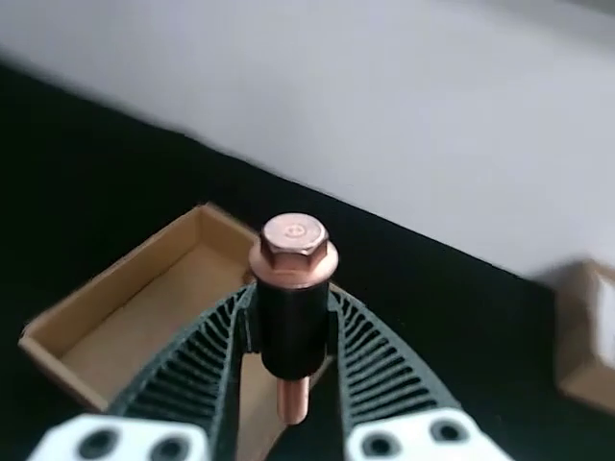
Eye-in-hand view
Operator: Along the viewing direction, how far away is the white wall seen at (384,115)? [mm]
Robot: 378mm
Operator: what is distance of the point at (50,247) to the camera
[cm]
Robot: 34.3cm
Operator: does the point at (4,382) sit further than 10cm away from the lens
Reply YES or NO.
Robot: YES
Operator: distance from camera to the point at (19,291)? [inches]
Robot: 12.3in
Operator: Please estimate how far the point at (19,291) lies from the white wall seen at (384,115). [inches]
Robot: 12.4in
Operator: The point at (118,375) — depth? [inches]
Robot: 11.2in
